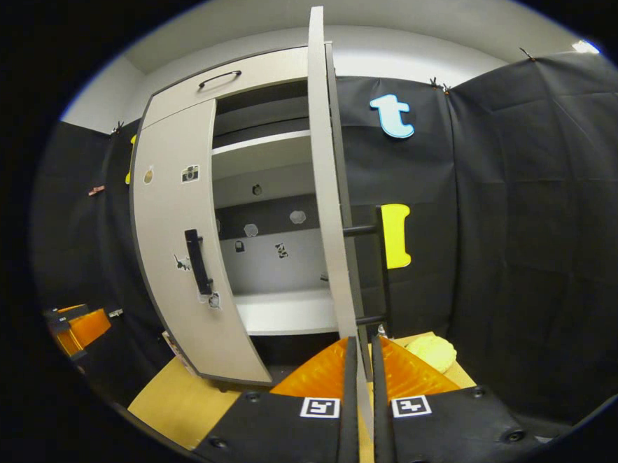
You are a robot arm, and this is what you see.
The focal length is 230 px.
**What's the depth to point 294,91?
1: 0.464 m 2: 0.291 m 3: 0.740 m**
1

**Tell me the distance from the viewpoint to point 216,105.
1: 0.897 m 2: 0.414 m**
2

**Depth estimate for point 479,102, please.
1: 0.280 m 2: 0.626 m 3: 0.418 m**
2

**I'd like to know the distance between point 305,353 and point 216,105.
1: 0.831 m 2: 0.502 m**
1

**Distance between point 487,236 and point 479,102 please
1: 0.431 m 2: 0.257 m 3: 0.720 m**
3

